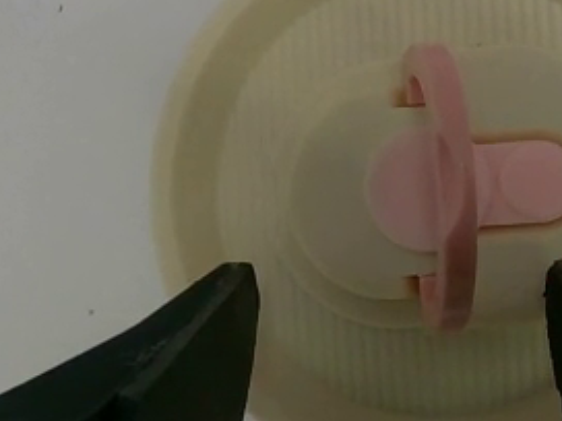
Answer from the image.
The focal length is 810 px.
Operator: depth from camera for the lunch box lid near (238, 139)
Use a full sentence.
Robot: The lunch box lid near (238, 139) is at a depth of 16.8 cm.
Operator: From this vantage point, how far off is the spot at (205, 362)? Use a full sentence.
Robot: From the viewpoint of this photo, the spot at (205, 362) is 11.8 cm away.
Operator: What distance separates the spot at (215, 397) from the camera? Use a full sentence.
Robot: The camera sees the spot at (215, 397) at a depth of 12.4 cm.
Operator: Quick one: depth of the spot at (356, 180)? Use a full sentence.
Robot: The spot at (356, 180) has a depth from the camera of 15.6 cm.
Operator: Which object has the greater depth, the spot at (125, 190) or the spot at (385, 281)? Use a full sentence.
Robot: Out of the spot at (125, 190) and the spot at (385, 281), the one further from the camera is the spot at (125, 190).
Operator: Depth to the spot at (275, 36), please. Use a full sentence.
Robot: Looking through the camera, the spot at (275, 36) is about 16.5 cm away.
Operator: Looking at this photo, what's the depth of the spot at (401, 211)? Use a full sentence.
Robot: The spot at (401, 211) lies at roughly 15.1 cm from the camera.
